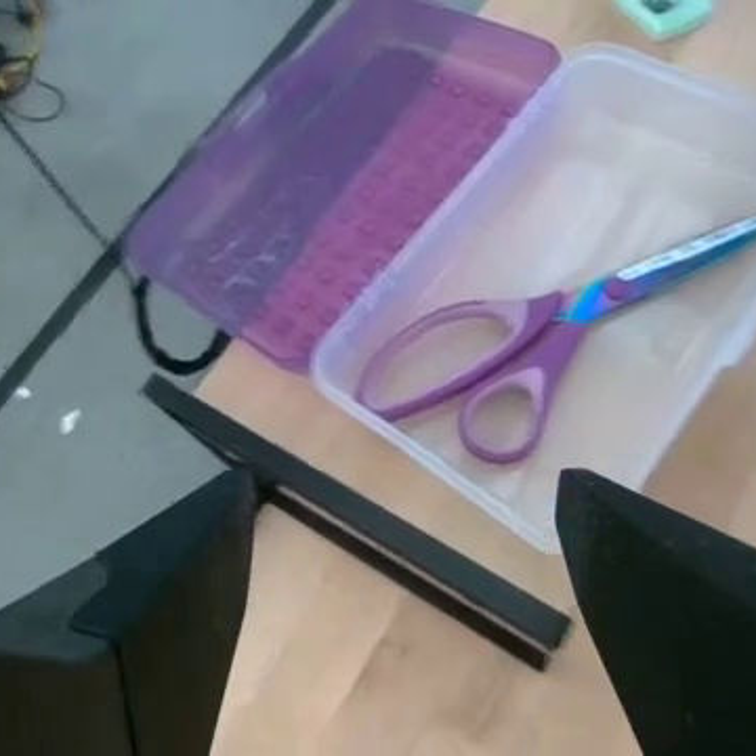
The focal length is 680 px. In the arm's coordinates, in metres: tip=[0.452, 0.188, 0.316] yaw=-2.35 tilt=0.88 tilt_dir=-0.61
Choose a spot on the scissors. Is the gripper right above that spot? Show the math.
Scissors: pixel (549, 322)
Where the gripper would land: (486, 691)
Error right in the image: about 0.046 m
Error up in the image: about 0.130 m
Image right, in the arm's axes = (cos(yaw), sin(yaw)) = (cos(-2.35), sin(-2.35)) = (-0.703, -0.711)
Image up, in the arm's axes = (-sin(yaw), cos(yaw)) = (0.711, -0.703)
Move = error right * image right + error up * image up = 0.046 * (-0.703, -0.711) + 0.130 * (0.711, -0.703) = (0.060, -0.124) m
Goal = tip + move = (0.452, 0.188) + (0.060, -0.124) = (0.512, 0.064) m
Length of the move = sqrt(0.060^2 + (-0.124)^2) = 0.138 m
Lined up (within 0.02 m)? 0.138 >= 0.02, so no
